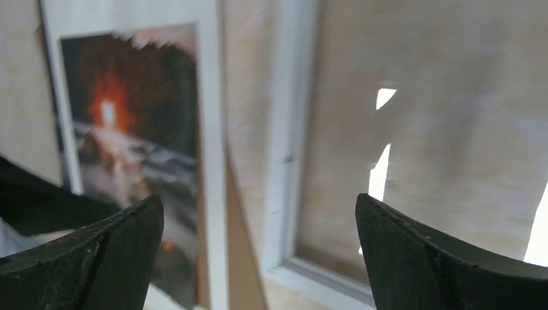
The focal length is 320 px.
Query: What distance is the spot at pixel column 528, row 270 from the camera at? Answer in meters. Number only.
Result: 0.068
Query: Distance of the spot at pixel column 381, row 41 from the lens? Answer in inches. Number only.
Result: 8.0
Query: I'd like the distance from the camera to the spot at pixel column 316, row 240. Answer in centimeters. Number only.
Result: 26.0
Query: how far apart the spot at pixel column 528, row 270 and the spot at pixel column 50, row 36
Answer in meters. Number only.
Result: 0.532
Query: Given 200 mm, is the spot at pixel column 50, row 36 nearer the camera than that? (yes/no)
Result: no
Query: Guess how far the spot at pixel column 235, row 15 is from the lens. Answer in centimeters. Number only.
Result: 25.7
